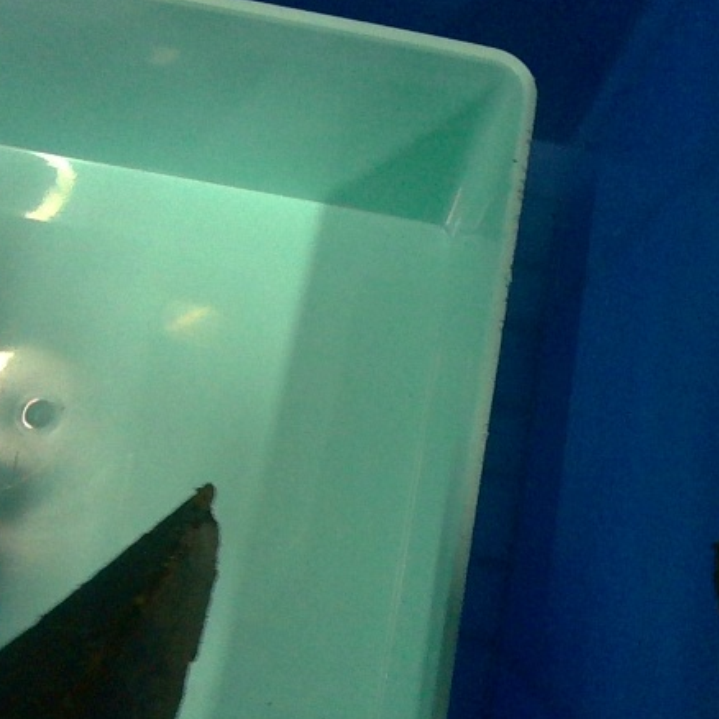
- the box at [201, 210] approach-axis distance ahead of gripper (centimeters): 16.6
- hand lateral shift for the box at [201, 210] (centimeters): left: 8.8
